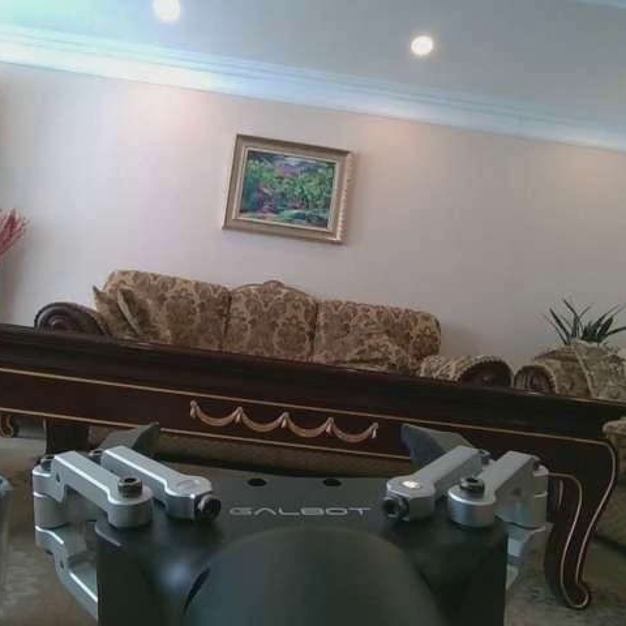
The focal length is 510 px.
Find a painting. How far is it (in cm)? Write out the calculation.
Pixel: (287, 188)
Endpoints: (229, 181), (346, 196)
Span in the image = √((346 - 229)² + (196 - 181)²) = 118 px
Physical span ≈ 78.7 cm
Depth = focal length · physical span / span in the image = 510 · 78.7 / 118 = 340.1 cm
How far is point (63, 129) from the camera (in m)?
3.390
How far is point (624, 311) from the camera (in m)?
3.485
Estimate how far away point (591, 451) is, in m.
1.256
